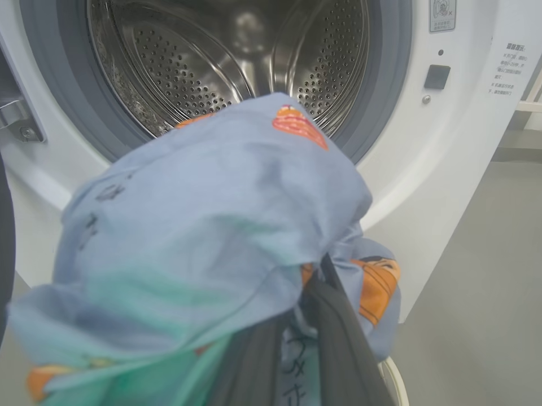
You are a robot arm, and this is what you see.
Q1. distance camera the spot at pixel (433, 260)
Roughly is fine.
A1. 15 inches.

Q2. the depth at the spot at pixel (454, 291)? Roughly is fine.
A2. 22 inches.

Q3. What's the camera depth reading for the spot at pixel (396, 179)? Roughly is fine.
A3. 12 inches.

Q4. need distance the spot at pixel (396, 179) to the spot at pixel (506, 337)
Roughly is fine.
A4. 18 inches.

Q5. Distance of the spot at pixel (36, 129) relative to the spot at pixel (377, 75)? Roughly is fine.
A5. 12 inches.

Q6. Give the depth of the spot at pixel (490, 70) relative to the camera. Roughly is fine.
A6. 9 inches.

